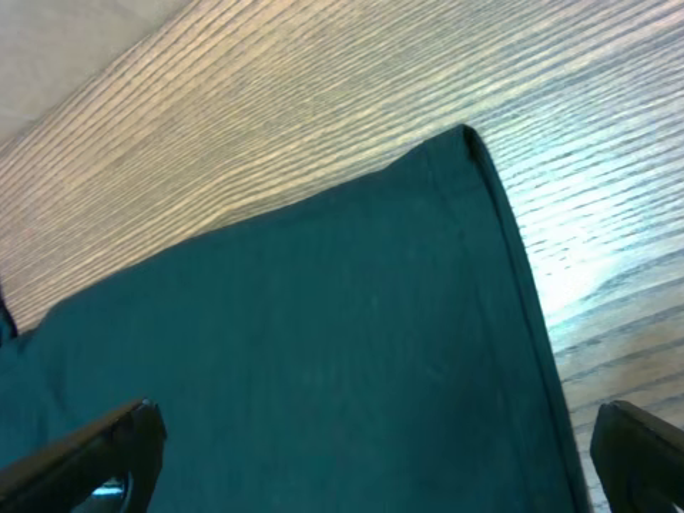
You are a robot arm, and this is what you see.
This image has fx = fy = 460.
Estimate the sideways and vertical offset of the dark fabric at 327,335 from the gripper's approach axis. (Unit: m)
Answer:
The in-plane displacement from the gripper axis to the dark fabric at 327,335 amounts to 0.027 m left and 0.067 m down.
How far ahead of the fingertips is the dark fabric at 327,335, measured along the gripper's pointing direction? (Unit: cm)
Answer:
That'd be 12.9 cm.
